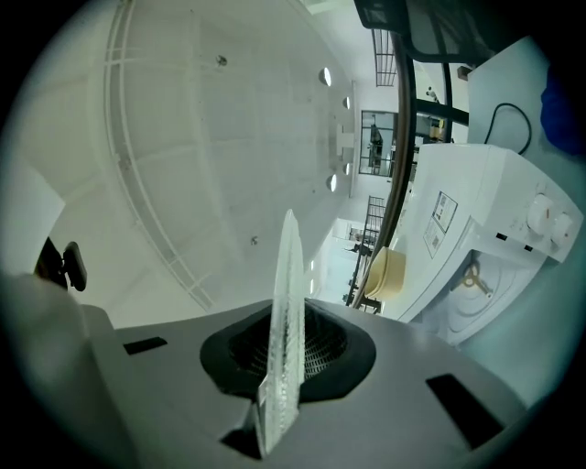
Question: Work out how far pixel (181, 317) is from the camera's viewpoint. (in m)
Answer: 1.93 metres

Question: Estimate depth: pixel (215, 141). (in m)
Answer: 1.96 metres

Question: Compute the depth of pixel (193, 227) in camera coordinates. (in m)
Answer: 2.05 metres

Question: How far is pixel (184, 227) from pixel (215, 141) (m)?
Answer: 1.55 metres

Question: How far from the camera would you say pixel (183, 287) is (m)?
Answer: 1.96 metres

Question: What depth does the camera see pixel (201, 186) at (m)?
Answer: 2.04 metres

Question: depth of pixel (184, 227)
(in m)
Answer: 1.92 metres

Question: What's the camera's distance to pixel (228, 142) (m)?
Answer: 2.13 metres

